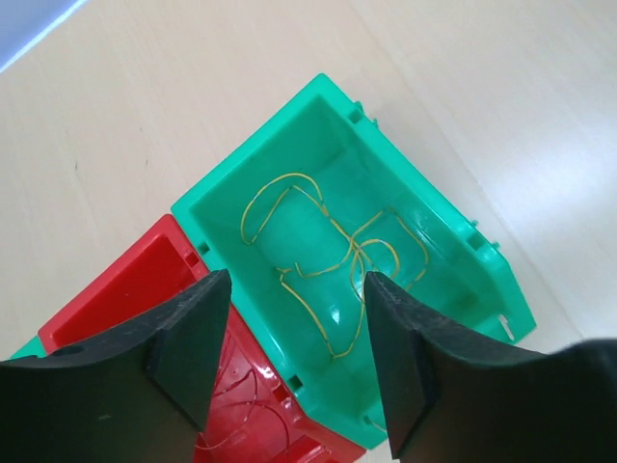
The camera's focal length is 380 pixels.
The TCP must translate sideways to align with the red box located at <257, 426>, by 0.032 m left.
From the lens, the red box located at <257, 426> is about 0.269 m away.
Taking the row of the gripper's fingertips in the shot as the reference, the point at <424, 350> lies below it.
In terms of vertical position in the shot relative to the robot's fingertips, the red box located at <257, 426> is further down.
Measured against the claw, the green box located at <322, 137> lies right.
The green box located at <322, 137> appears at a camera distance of 0.245 m.
